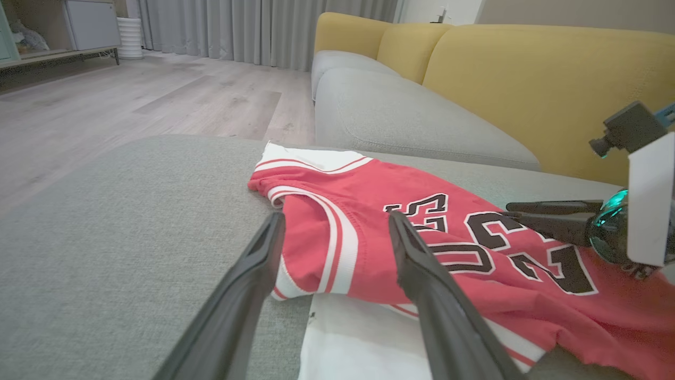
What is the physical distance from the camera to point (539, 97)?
764mm

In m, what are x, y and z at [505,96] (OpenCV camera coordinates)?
(0.583, -0.327, 0.901)

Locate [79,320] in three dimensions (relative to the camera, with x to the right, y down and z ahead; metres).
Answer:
(-0.151, 0.076, 0.140)

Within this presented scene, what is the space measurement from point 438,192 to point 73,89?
7.455ft

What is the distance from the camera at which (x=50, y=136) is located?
1.038m

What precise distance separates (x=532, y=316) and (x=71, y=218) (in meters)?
0.360

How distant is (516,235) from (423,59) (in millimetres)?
1629

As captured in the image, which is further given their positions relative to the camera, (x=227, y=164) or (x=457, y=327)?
(x=227, y=164)

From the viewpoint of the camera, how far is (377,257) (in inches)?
6.26

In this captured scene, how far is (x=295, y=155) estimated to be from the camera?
1.058ft

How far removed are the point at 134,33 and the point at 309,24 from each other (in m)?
1.835

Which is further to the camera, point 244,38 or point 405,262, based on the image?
point 244,38

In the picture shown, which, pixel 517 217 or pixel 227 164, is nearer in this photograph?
pixel 517 217

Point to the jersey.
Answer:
[425, 233]

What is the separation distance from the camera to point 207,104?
1.685 metres

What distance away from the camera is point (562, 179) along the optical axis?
456 millimetres

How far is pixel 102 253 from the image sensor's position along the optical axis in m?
0.181

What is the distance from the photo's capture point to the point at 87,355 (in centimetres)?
12.6
